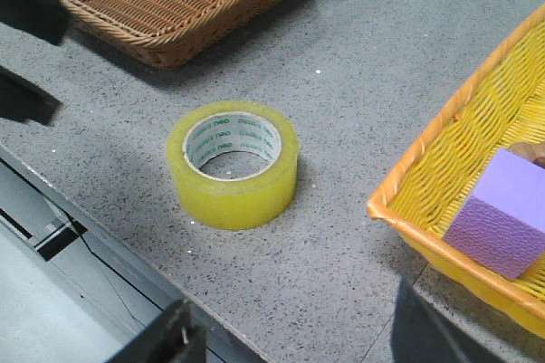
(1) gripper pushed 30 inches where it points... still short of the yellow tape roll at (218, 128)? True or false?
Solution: False.
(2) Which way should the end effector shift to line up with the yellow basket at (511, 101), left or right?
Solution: Right, as far as I can tell.
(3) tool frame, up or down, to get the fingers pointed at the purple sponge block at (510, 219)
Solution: Shift down.
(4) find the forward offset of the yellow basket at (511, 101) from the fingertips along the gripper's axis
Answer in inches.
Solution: Around 14.1 inches to go.
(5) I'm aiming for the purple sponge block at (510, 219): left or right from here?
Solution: Looks like right.
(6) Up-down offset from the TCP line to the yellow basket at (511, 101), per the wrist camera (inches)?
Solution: Jog 0.5 inches up.
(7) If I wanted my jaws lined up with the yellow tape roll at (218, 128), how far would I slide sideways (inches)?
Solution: Estimate: 2.7 inches left.
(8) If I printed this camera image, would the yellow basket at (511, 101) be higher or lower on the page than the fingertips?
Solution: In the camera image, the yellow basket at (511, 101) appears higher than the fingertips.
